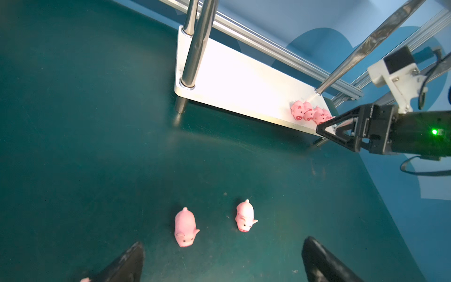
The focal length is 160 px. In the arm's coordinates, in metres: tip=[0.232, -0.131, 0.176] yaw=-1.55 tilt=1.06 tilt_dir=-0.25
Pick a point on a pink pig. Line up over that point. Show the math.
Pink pig: pixel (185, 232)
Going straight down, the gripper lands at: (168, 251)
Gap right in the picture ≈ 0.015 m
Gap up in the picture ≈ 0.022 m
Picture right, in the arm's axes = (cos(yaw), sin(yaw)) = (cos(-1.55), sin(-1.55)) = (0.021, -1.000)
Picture up, in the arm's axes = (-sin(yaw), cos(yaw)) = (1.000, 0.021)
Move = gap right × picture right + gap up × picture up = 0.015 × (0.021, -1.000) + 0.022 × (1.000, 0.021) = (0.022, -0.015) m
Target = tip + move = (0.232, -0.131) + (0.022, -0.015) = (0.254, -0.146) m
Distance to move = √(0.022² + (-0.015)²) = 0.027 m
Lined up to begin with (within 0.02 m)? 0.027 ≥ 0.02, so no
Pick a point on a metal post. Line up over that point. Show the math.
Metal post: pixel (204, 25)
Going straight down, the gripper lands at: (168, 251)
Gap right in the picture ≈ -0.024 m, ignoring height (the point only appears right of the landing spot because of the viewpoint)
Gap up in the picture ≈ 0.234 m
Picture right, in the arm's axes = (cos(yaw), sin(yaw)) = (cos(-1.55), sin(-1.55)) = (0.021, -1.000)
Picture up, in the arm's axes = (-sin(yaw), cos(yaw)) = (1.000, 0.021)
Move = gap right × picture right + gap up × picture up = -0.024 × (0.021, -1.000) + 0.234 × (1.000, 0.021) = (0.233, 0.029) m
Target = tip + move = (0.232, -0.131) + (0.233, 0.029) = (0.465, -0.102) m
Distance to move = √(0.233² + 0.029²) = 0.235 m
Lined up to begin with (within 0.02 m)? 0.235 ≥ 0.02, so no
